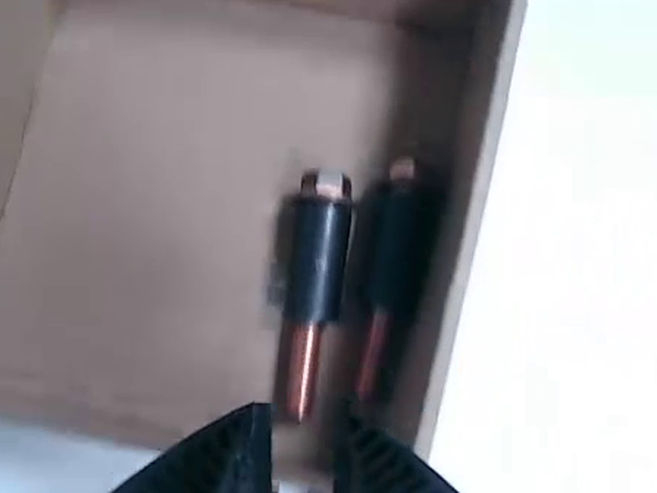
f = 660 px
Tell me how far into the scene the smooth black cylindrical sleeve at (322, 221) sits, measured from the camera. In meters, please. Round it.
0.20 meters

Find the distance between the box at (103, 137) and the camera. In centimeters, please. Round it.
22 centimeters

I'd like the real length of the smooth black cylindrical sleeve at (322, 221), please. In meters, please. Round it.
0.04 meters

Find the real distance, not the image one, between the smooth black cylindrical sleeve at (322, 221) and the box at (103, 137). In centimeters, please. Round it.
8 centimeters

